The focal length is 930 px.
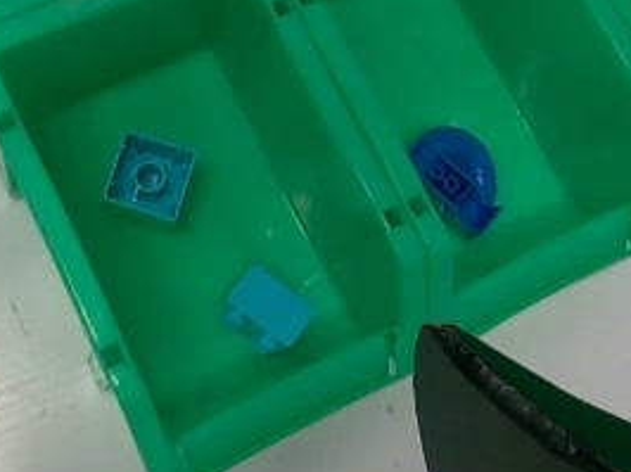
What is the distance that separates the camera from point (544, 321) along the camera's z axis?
0.435 metres

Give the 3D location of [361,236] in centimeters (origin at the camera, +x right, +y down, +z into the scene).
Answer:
(1.7, 0.0, 36.1)

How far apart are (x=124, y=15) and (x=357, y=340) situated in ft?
0.545

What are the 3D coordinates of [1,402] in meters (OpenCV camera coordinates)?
(-0.127, 0.068, 0.364)

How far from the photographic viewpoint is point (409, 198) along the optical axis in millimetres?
343

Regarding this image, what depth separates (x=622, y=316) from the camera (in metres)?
0.446

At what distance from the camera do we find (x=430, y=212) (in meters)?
0.344

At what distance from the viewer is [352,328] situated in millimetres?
404

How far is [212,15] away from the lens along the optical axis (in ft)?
1.258

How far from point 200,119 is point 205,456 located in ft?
0.489

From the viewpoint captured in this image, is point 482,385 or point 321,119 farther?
point 321,119

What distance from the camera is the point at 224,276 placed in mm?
397

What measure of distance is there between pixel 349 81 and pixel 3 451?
0.199 meters

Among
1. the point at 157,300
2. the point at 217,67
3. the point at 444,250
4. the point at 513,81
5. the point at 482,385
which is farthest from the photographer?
the point at 513,81

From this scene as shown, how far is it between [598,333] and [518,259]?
0.259 ft

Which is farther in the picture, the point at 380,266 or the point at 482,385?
the point at 380,266

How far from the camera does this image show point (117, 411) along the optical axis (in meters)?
0.376

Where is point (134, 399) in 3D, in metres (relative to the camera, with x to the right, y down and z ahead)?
(-0.061, 0.055, 0.306)

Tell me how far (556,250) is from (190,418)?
163mm

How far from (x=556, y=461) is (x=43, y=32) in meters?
0.272

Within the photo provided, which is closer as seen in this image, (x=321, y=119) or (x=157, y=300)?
(x=321, y=119)

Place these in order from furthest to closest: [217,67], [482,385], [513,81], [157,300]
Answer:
[513,81]
[217,67]
[157,300]
[482,385]

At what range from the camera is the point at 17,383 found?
368 millimetres
